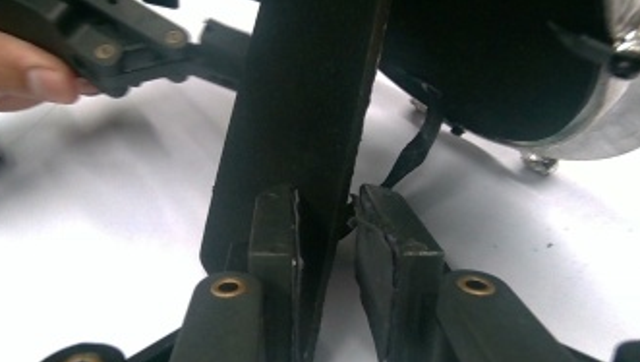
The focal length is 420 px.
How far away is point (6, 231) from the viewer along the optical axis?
0.208 metres

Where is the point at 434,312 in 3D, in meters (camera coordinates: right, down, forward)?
(0.020, 0.023, 0.075)

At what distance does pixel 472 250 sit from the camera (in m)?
0.154

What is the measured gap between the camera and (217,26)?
0.146 metres

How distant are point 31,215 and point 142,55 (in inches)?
5.34

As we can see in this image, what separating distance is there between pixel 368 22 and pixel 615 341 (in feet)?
0.382

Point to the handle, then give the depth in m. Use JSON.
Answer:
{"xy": [306, 126], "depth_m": 0.114}

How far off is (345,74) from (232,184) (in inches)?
2.07

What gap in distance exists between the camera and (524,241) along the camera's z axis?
0.153 m

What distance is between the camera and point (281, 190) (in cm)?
9.4

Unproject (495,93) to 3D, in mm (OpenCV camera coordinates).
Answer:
(50, -25, 125)

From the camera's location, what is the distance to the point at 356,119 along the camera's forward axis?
0.333 feet

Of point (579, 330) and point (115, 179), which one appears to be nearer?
point (579, 330)

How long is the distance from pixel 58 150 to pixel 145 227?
102 millimetres

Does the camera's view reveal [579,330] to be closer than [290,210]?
No

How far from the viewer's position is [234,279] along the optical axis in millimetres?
69

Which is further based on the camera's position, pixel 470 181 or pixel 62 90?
pixel 470 181

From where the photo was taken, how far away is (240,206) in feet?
0.417
